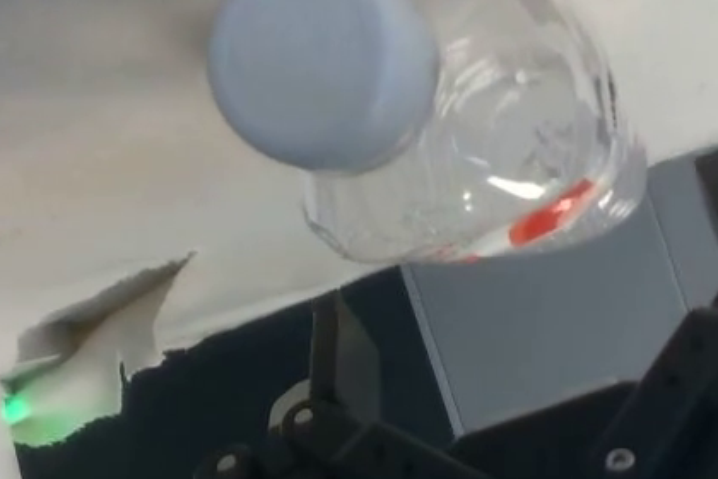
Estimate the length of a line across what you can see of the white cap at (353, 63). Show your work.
Actual size ≈ 3.5 cm
Edges: (209, 63), (438, 63)
Size in pixels = 438 - 209 = 229 px
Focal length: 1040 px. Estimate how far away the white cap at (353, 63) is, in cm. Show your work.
Depth = focal length * actual size / size in pixels = 1040 * 3.5 / 229 = 15.9 cm
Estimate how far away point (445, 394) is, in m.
1.627
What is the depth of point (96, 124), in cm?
25.8
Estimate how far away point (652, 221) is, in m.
1.402
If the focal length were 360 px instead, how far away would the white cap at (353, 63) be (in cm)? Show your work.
Depth = focal length * actual size / size in pixels = 360 * 3.5 / 229 = 5.5 cm
